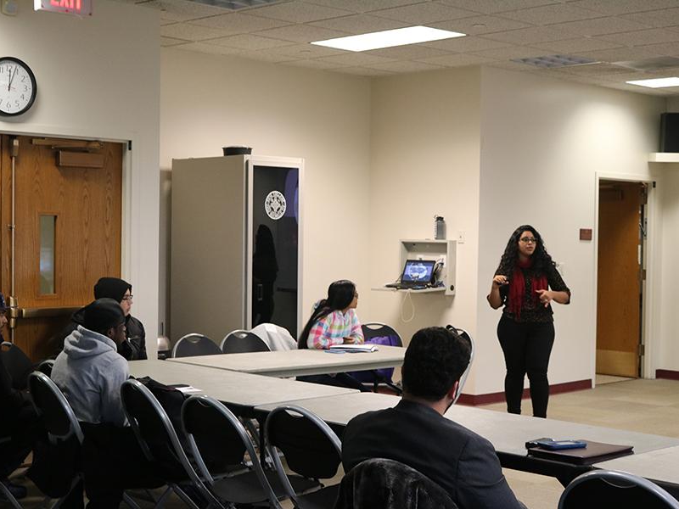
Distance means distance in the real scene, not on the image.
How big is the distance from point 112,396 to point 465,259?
5163 mm

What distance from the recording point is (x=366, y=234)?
10.2m

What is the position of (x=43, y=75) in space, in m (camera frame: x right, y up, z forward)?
(-1.91, 1.16, 6.63)

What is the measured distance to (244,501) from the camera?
13.1 feet

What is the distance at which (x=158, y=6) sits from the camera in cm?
697

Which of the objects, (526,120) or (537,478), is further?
(526,120)

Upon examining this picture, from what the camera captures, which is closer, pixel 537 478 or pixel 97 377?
pixel 97 377

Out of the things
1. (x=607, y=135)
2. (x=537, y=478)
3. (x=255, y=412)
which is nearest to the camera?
(x=255, y=412)

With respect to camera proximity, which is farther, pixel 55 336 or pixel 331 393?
pixel 55 336

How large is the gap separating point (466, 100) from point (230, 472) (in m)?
5.60

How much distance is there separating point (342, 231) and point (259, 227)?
1857 millimetres

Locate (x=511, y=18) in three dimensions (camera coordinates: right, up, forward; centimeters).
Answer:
(120, 165, 718)

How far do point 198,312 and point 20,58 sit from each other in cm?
276

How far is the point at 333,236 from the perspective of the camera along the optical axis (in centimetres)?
987

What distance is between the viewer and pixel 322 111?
32.0 ft

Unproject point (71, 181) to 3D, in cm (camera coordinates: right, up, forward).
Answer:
(-181, 49, 694)

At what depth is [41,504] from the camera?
5574 mm

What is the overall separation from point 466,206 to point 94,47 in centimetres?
385

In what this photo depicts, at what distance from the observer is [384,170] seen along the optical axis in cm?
1011

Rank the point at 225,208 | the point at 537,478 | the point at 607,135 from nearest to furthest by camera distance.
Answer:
the point at 537,478, the point at 225,208, the point at 607,135

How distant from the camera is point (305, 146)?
9623mm

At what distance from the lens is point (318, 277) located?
973cm

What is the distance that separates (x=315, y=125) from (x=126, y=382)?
564cm
